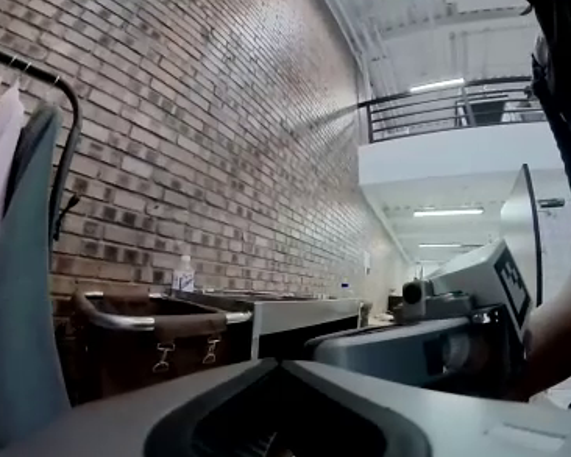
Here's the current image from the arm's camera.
<question>From where the camera stands, is point (163, 279) or point (361, 133) closer?</question>
<answer>Point (163, 279)</answer>
<question>Point (173, 186) is how far from the camera?</question>
<answer>869 millimeters</answer>
<question>Is the separation between point (311, 63) and the camera under 1100 millimeters?</question>
<answer>No</answer>
<question>Is point (172, 396) in front of point (478, 273), as seen from the camera?</question>
<answer>Yes</answer>
<question>I'd like to know the distance between point (173, 186) and point (163, 279).</question>
<answer>364 millimeters</answer>
